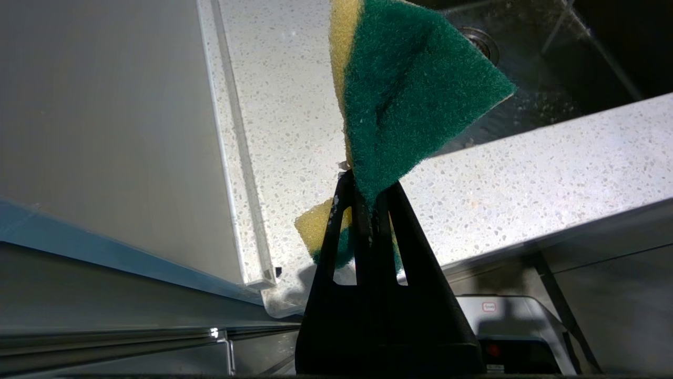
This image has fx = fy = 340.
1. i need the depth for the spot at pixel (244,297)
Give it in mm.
Roughly 283 millimeters
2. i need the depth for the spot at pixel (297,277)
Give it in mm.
Roughly 293 millimeters
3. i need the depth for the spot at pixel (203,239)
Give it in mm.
Roughly 234 millimeters
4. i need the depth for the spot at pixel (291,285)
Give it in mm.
Roughly 291 millimeters
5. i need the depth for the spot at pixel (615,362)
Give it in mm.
Roughly 752 millimeters
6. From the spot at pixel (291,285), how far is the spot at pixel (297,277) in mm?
Roughly 8 millimeters
